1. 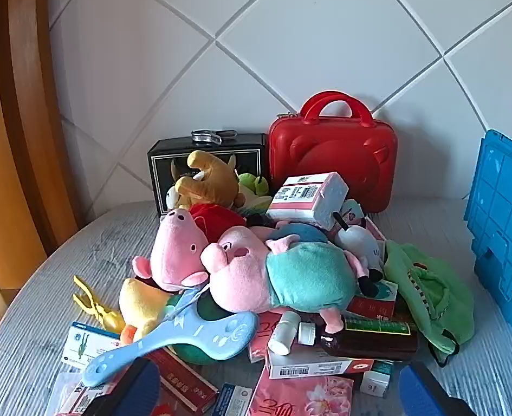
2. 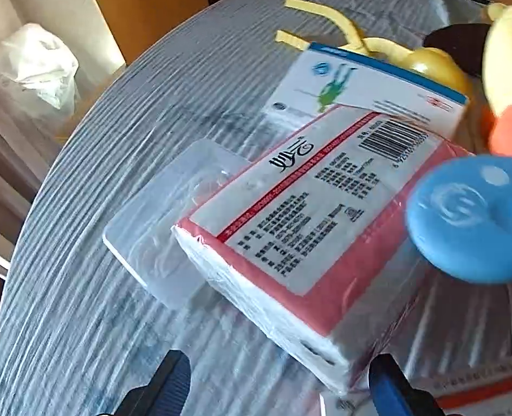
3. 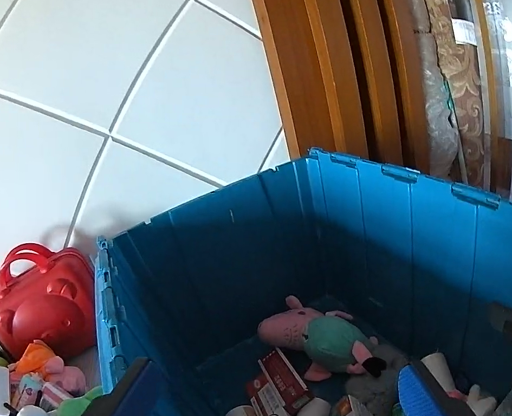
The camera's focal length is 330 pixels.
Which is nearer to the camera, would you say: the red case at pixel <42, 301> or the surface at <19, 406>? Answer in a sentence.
For the red case at pixel <42, 301> versus the surface at <19, 406>, closer to the camera is the surface at <19, 406>.
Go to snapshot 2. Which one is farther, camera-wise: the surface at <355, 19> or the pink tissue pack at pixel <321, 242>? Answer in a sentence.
Between the surface at <355, 19> and the pink tissue pack at pixel <321, 242>, the greater distance from the camera belongs to the surface at <355, 19>.
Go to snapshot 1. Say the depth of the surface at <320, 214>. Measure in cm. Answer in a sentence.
The camera is separated from the surface at <320, 214> by 49.2 cm.
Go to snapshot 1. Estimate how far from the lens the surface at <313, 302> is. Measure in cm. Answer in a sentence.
Looking through the camera, the surface at <313, 302> is about 35.5 cm away.
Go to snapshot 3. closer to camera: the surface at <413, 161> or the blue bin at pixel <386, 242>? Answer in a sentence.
Looking at the surface at <413, 161> and the blue bin at pixel <386, 242>, the camera sits closer to the blue bin at pixel <386, 242>.
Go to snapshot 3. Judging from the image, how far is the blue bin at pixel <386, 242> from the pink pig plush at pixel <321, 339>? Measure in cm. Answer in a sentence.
From the blue bin at pixel <386, 242> to the pink pig plush at pixel <321, 339> it is 17.5 cm.
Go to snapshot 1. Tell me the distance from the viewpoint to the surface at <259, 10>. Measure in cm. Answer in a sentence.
The estimated depth of the surface at <259, 10> from the camera is 71.6 cm.
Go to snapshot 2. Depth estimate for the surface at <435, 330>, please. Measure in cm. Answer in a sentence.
Relative to the camera, the surface at <435, 330> sits at a depth of 13.9 cm.
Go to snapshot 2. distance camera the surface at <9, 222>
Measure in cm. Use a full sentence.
The camera's distance to the surface at <9, 222> comes out to 105.5 cm.
